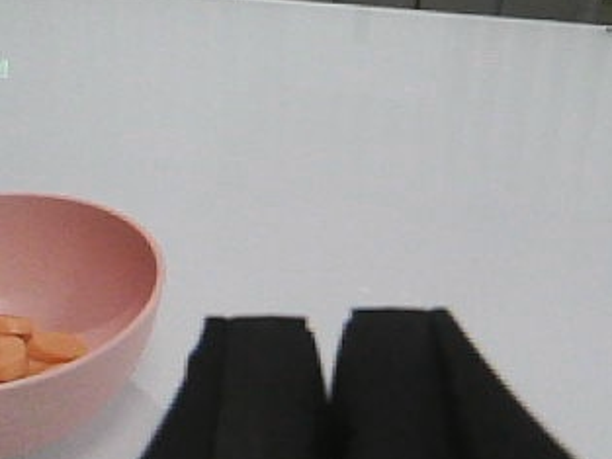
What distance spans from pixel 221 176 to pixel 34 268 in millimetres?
171

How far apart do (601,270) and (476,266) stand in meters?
0.065

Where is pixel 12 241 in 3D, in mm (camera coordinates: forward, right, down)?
(426, -128, 5)

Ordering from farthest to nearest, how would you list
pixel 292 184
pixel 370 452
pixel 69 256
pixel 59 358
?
pixel 292 184, pixel 69 256, pixel 59 358, pixel 370 452

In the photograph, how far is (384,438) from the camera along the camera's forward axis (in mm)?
98

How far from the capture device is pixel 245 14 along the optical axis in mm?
853

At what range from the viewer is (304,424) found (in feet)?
0.318

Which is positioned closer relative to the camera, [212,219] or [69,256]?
[69,256]

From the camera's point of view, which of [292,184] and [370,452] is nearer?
[370,452]

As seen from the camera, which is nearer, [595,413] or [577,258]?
[595,413]

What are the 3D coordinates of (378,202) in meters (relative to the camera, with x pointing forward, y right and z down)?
(0.557, 0.042, -0.016)

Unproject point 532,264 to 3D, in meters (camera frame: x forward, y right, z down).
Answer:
(0.510, 0.119, 0.018)

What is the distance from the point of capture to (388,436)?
9.8 cm

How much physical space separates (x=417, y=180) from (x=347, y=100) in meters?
0.128

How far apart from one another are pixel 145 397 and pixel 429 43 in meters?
0.492

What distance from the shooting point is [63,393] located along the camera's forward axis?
0.334 metres

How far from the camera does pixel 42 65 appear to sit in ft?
2.358

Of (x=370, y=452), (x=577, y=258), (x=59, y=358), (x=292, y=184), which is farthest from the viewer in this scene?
(x=292, y=184)

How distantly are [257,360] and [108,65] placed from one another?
2.132 ft

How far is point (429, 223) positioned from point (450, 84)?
219 mm

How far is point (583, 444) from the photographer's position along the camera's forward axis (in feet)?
1.292

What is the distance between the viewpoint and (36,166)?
574 mm

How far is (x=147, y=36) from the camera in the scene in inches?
31.00
